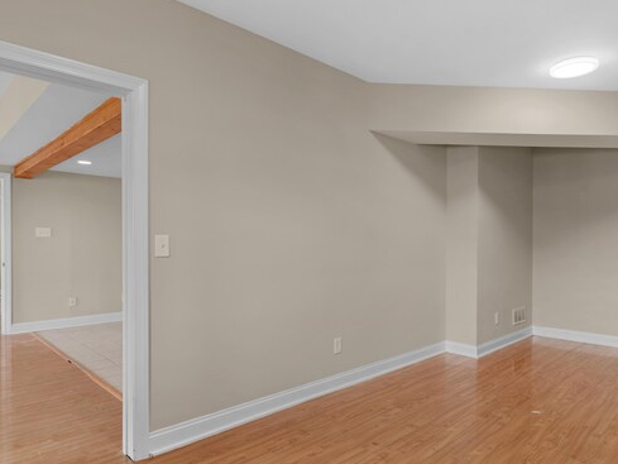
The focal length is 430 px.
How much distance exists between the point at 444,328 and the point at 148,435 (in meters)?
3.15

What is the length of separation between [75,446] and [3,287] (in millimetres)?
4159

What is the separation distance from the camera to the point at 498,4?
93.1 inches

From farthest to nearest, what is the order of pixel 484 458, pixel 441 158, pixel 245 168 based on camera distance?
pixel 441 158, pixel 245 168, pixel 484 458

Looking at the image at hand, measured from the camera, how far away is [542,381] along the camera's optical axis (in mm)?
3520

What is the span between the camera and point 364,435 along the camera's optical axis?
257cm

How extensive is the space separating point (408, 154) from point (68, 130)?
322 centimetres

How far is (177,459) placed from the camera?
2.30 m

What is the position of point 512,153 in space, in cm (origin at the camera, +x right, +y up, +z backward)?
(233, 89, -485)

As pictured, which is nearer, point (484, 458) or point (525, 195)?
point (484, 458)

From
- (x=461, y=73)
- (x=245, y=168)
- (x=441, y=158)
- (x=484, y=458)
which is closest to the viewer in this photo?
(x=484, y=458)

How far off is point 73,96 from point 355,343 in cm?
290

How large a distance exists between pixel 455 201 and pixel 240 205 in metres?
2.59

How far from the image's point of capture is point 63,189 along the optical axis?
248 inches

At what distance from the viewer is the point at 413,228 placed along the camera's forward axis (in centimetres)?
410

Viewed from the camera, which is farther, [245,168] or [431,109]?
[431,109]

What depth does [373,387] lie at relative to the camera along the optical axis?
134 inches

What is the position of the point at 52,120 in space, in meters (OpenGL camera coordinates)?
(-2.25, 0.97, -3.86)

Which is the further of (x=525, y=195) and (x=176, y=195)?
(x=525, y=195)

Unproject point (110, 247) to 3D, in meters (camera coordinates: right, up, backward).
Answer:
(-3.07, -0.24, -6.71)

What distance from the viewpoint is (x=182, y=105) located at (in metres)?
2.52

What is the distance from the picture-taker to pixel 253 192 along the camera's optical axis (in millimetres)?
2834

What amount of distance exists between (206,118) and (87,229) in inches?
188
